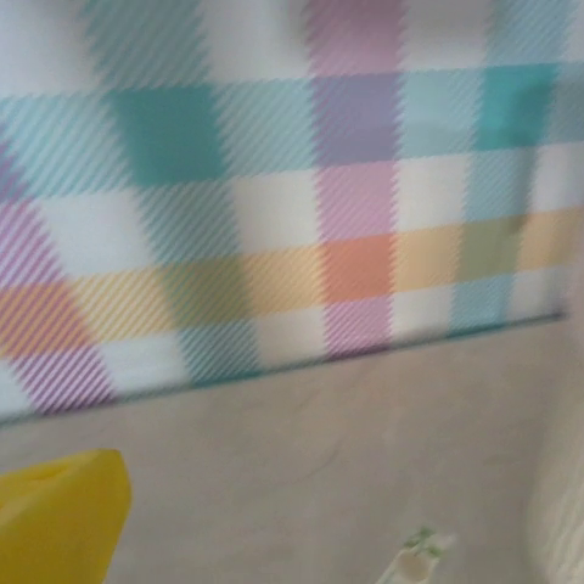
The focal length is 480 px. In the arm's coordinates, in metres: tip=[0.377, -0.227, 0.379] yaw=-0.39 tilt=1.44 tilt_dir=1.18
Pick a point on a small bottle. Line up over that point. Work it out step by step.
Small bottle: at (413, 562)
Where the gripper would land: below the picture
Gap right in the picture ≈ 0.045 m
Gap up in the picture ≈ 0.130 m
Picture right, in the arm's axes = (cos(yaw), sin(yaw)) = (cos(-0.39), sin(-0.39)) = (0.925, -0.380)
Picture up, in the arm's axes = (-sin(yaw), cos(yaw)) = (0.380, 0.925)
Move = gap right × picture right + gap up × picture up = 0.045 × (0.925, -0.380) + 0.130 × (0.380, 0.925) = (0.091, 0.103) m
Goal = tip + move = (0.377, -0.227) + (0.091, 0.103) = (0.468, -0.124) m
Distance to move = √(0.091² + 0.103²) = 0.137 m
Already lined up (within 0.02 m)? 0.137 ≥ 0.02, so no
